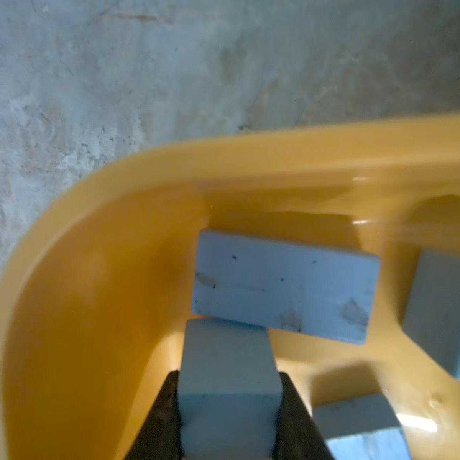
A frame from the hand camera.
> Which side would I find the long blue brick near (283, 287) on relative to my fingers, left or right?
Easy: right.
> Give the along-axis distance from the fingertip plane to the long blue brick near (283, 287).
0.9 cm.
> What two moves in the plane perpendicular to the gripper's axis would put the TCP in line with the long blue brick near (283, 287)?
Move 2.0 cm to the right and 3.3 cm up.
